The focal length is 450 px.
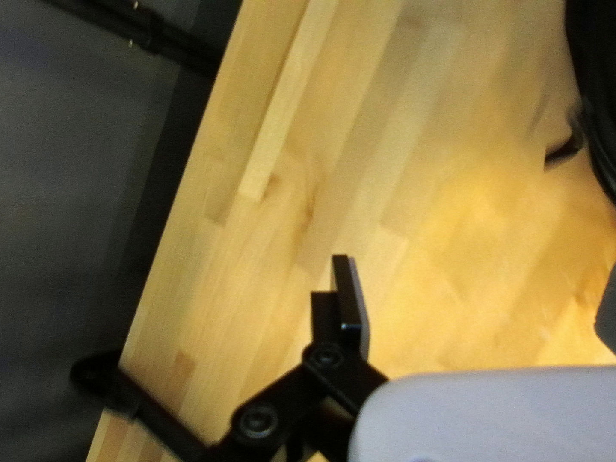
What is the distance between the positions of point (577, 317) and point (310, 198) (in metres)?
0.212

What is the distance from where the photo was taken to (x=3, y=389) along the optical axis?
551mm

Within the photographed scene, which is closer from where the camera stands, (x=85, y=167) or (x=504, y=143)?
(x=504, y=143)

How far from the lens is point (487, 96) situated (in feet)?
1.049

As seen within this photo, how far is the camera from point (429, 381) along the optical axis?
0.079 metres

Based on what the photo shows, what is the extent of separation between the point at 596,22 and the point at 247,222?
29.2cm

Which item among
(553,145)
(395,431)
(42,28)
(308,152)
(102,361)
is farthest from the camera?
(102,361)

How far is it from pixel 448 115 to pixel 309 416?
0.933ft

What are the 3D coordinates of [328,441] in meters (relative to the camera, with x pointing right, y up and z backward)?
(0.005, -0.050, -0.106)

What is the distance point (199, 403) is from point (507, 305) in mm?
302

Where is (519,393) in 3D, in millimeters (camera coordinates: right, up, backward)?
(36, -28, -77)

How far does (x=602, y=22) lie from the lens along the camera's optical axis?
26.3 centimetres

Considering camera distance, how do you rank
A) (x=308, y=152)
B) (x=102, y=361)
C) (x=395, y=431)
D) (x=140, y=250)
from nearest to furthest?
(x=395, y=431) < (x=308, y=152) < (x=102, y=361) < (x=140, y=250)

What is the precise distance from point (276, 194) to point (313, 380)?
310mm

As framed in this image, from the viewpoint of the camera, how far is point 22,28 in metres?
0.431

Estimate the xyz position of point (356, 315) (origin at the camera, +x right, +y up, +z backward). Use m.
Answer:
(0.012, -0.022, -0.114)

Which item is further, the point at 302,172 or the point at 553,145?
the point at 302,172

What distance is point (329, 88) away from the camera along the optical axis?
379 mm

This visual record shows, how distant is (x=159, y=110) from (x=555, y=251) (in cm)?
48.6

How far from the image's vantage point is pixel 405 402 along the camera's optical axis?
7.6 cm

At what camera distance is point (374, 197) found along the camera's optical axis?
0.358 meters

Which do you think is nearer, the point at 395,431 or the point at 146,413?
the point at 395,431

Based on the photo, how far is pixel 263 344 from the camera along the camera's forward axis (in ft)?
1.335
